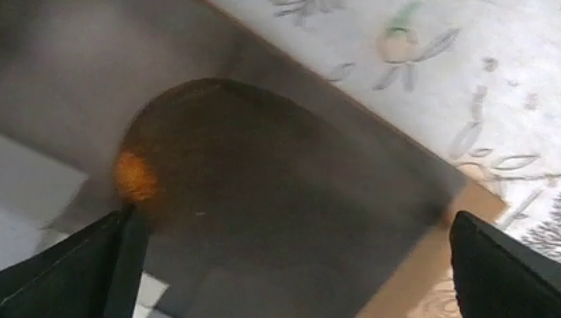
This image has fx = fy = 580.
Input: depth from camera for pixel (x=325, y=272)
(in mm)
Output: About 160 mm
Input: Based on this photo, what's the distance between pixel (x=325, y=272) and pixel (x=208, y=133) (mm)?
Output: About 51 mm
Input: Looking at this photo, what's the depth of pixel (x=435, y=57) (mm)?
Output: About 137 mm
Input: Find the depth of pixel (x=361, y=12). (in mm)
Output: About 133 mm
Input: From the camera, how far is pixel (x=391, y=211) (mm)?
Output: About 153 mm
